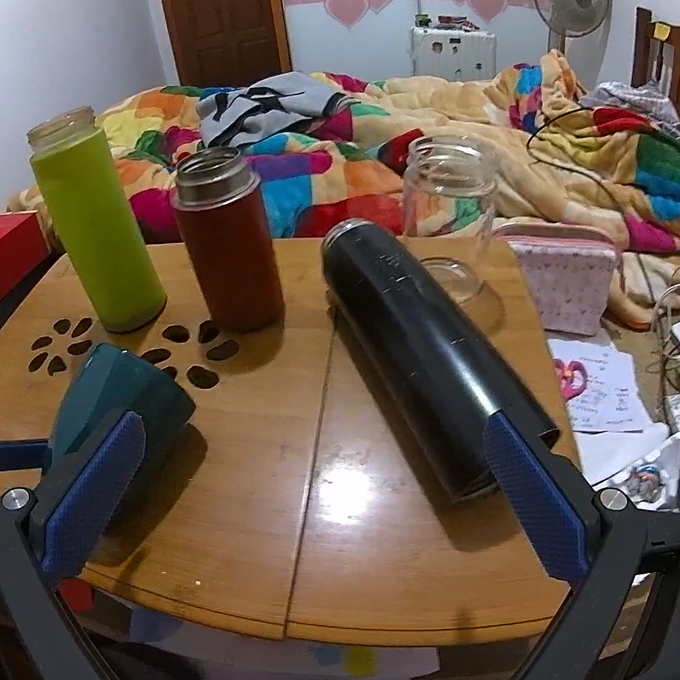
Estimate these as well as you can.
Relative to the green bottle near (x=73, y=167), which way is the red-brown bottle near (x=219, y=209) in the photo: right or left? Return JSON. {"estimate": "right"}
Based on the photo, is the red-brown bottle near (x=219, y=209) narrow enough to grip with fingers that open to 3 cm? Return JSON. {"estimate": false}
